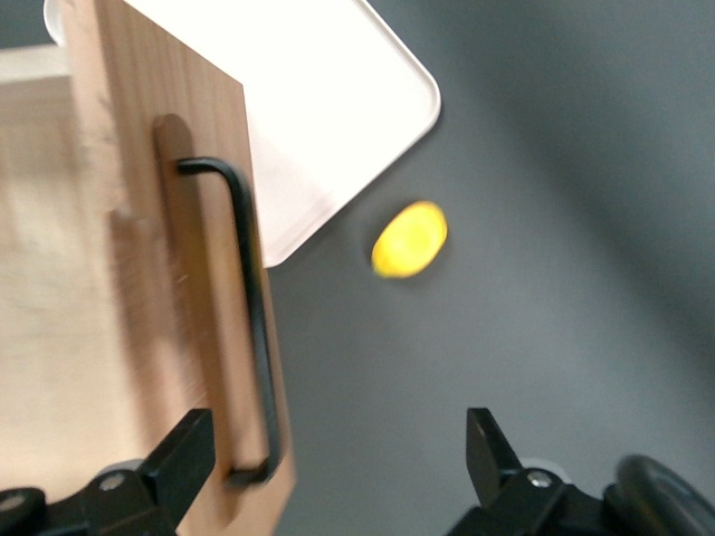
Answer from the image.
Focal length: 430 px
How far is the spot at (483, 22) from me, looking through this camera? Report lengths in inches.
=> 16.1
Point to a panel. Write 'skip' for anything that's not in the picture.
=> (156, 280)
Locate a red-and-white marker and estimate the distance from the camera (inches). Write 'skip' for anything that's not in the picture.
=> skip
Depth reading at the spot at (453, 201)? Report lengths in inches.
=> 17.4
